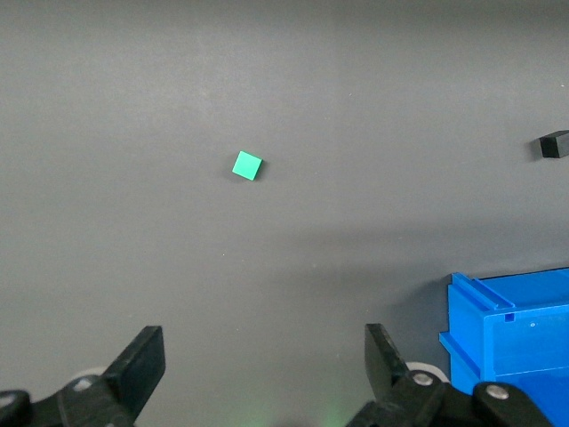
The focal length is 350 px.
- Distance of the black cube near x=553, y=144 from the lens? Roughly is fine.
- 54 centimeters
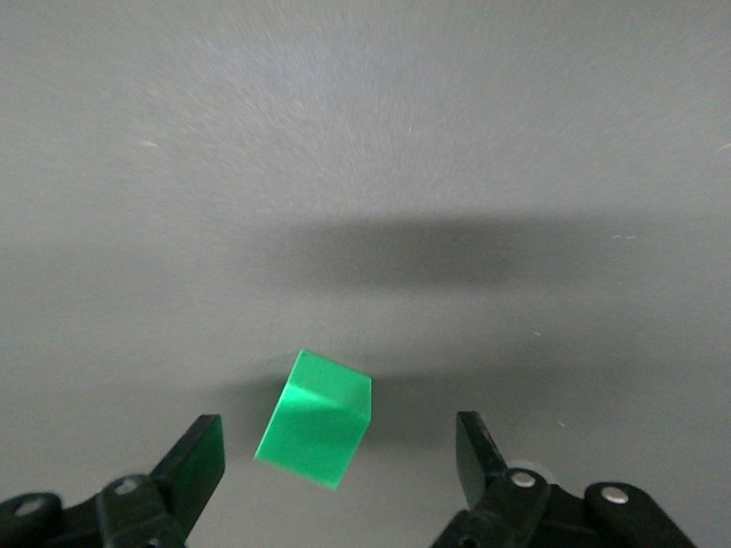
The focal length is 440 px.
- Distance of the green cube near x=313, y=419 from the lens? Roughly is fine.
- 17 centimeters
